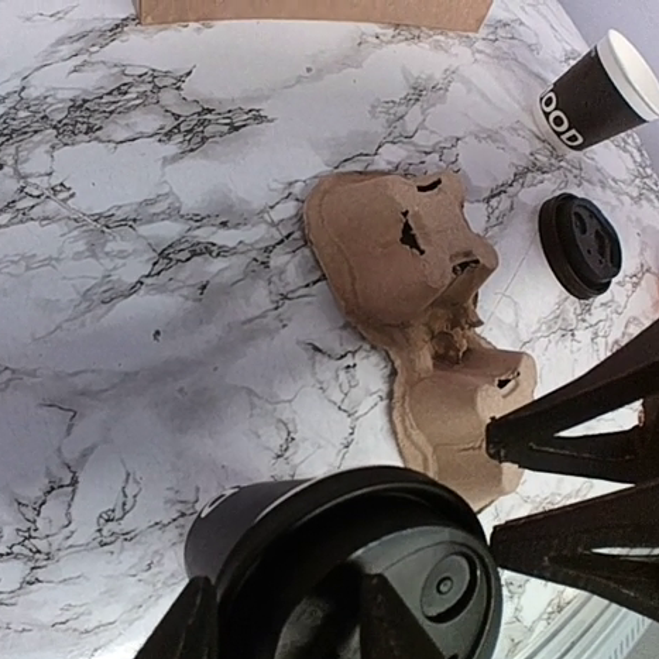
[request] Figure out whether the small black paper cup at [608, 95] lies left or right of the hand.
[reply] right
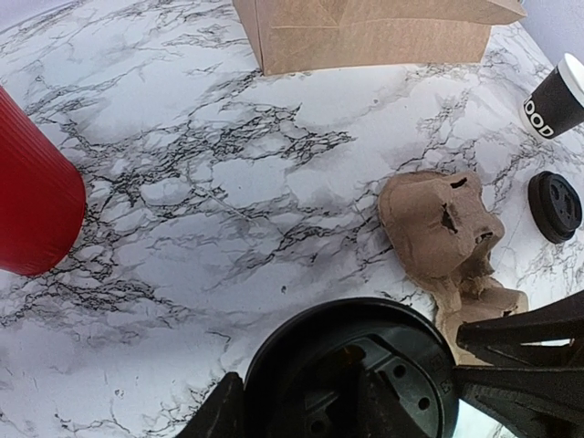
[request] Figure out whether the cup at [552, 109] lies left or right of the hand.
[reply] right
